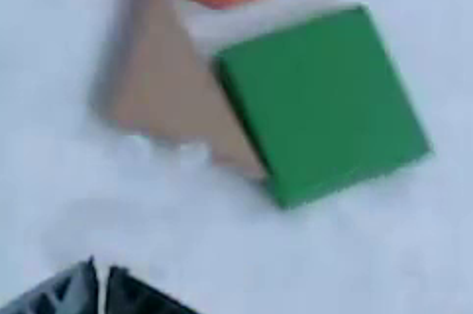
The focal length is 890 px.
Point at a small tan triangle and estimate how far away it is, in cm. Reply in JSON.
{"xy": [169, 97], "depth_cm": 18.7}
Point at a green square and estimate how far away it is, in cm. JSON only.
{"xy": [316, 95], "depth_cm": 18.8}
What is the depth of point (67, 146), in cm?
18.6
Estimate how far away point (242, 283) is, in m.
0.178
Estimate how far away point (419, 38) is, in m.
0.201
